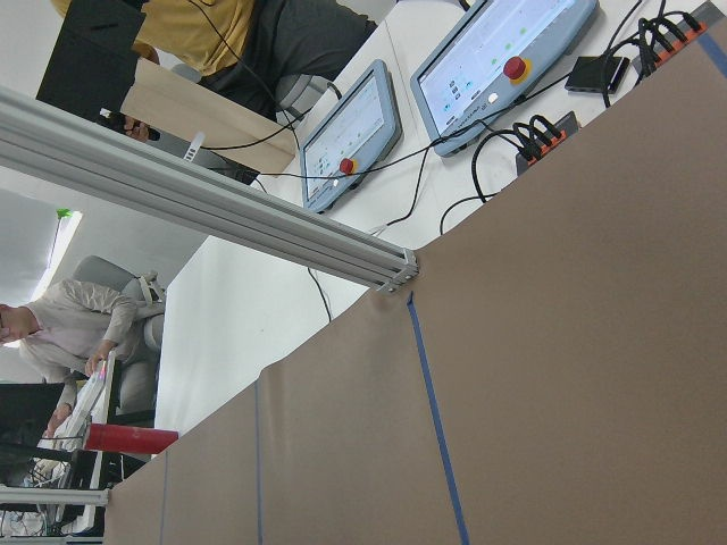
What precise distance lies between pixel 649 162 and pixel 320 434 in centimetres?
53.3

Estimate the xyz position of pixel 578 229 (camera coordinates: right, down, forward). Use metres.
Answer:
(0.208, -0.040, 0.510)

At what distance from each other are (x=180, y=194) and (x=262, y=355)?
715 mm

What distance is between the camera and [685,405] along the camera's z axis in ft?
1.305

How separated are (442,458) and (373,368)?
0.165m

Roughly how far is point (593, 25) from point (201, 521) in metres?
1.022

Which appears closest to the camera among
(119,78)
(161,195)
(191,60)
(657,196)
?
(657,196)

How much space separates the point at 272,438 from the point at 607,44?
0.743 meters

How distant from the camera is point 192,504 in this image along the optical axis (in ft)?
3.305

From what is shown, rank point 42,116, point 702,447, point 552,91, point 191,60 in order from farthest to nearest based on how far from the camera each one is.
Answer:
point 191,60 → point 552,91 → point 42,116 → point 702,447

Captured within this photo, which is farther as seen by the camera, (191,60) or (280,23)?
(191,60)

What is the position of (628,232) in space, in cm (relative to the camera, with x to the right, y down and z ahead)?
(23.6, -3.5, 47.0)

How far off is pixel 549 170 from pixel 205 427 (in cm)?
83.1

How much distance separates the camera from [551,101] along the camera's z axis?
0.711 meters

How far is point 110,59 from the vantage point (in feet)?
3.438

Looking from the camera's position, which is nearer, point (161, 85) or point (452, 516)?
point (452, 516)

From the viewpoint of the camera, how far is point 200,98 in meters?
1.197

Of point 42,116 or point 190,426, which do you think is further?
point 190,426

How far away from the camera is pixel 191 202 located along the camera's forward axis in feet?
1.683

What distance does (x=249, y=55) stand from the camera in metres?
1.470

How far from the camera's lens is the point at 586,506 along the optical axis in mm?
434

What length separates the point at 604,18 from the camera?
67.8 cm

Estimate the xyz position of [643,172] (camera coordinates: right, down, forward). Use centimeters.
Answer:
(25.2, -8.9, 47.4)
